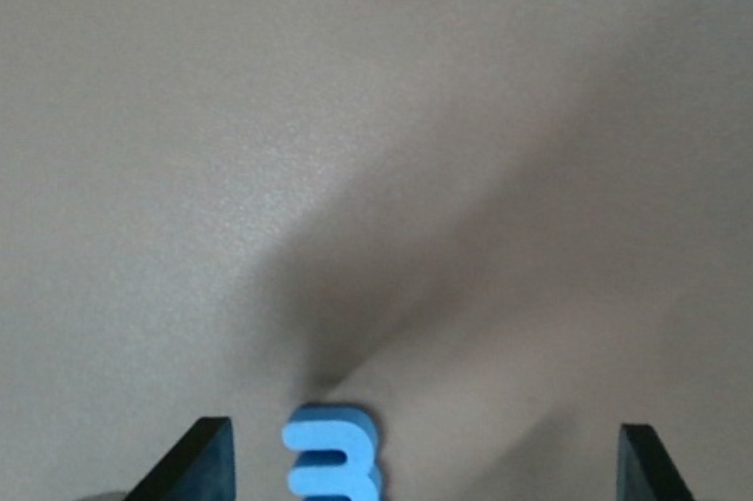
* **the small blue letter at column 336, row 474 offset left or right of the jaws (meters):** left by 0.025
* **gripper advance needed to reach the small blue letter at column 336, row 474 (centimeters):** 1.0
